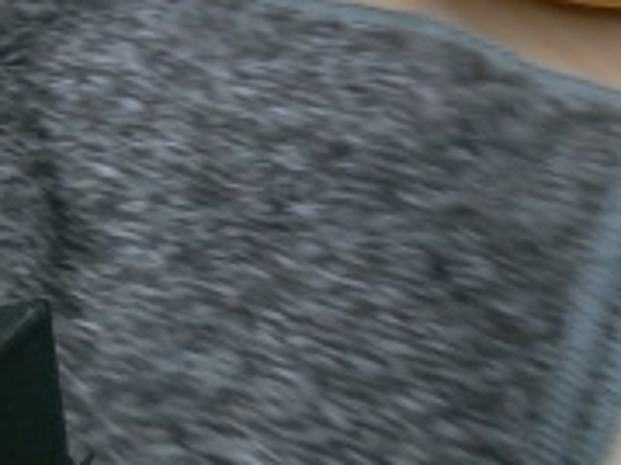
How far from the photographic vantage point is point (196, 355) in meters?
0.143

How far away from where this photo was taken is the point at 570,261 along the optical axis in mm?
140

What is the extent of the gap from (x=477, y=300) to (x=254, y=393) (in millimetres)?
45

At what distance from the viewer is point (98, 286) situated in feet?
0.498

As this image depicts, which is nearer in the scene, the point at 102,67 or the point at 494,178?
the point at 494,178

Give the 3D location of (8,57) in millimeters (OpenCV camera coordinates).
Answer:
(-66, -39, 173)

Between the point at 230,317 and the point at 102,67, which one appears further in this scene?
the point at 102,67

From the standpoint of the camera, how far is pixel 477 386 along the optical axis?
0.132 m

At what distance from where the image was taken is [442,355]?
0.444 ft

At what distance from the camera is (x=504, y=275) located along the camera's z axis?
140mm

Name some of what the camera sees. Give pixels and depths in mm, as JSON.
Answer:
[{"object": "folded grey cloth", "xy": [216, 341], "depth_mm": 144}]

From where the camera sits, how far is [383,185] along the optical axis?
152mm

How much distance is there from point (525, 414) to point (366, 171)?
0.057m

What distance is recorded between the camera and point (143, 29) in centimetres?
17.9

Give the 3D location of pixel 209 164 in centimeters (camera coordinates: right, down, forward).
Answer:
(-2.1, -1.4, 16.2)

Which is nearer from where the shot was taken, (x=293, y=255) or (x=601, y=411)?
(x=601, y=411)

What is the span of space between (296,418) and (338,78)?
0.246ft

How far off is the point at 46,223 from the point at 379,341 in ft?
0.231
